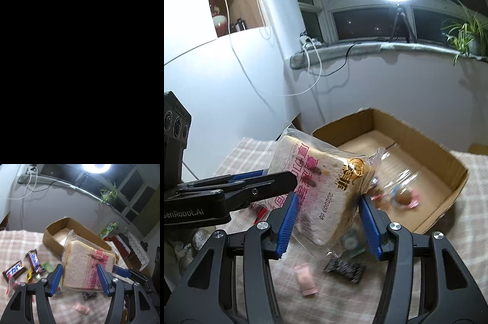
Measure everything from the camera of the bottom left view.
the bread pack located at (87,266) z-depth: 5 inches
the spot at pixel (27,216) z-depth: 20 inches
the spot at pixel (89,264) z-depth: 5 inches
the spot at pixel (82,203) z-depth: 24 inches
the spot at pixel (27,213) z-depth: 19 inches
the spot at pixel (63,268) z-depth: 4 inches
